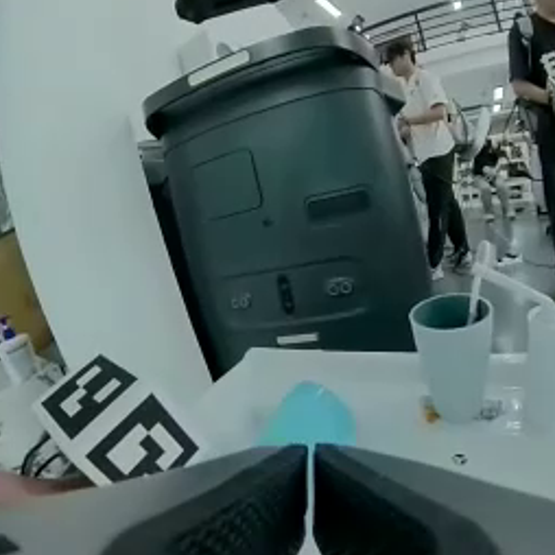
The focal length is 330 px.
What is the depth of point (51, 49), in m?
0.441
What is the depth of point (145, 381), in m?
0.178
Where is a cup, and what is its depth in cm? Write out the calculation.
Location: (451, 355)
Edge pixels: (420, 358), (490, 358)
Size in the image = 490 - 420 = 70 px
True size ~ 6.7 cm
Distance = focal length * true size / size in the image = 330 * 6.7 / 70 = 31.6 cm
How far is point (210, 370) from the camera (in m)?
0.832
